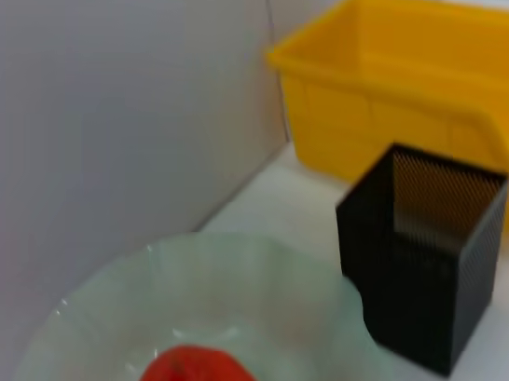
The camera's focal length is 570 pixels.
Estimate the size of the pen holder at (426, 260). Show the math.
True size: about 13.0 cm
Edge pixels: (386, 348), (441, 156)
Apparent size = sqrt((441 - 386)^2 + (348 - 156)^2) = 200 px
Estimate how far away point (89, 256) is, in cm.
40.6
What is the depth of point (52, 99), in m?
0.35
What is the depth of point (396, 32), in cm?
52.3
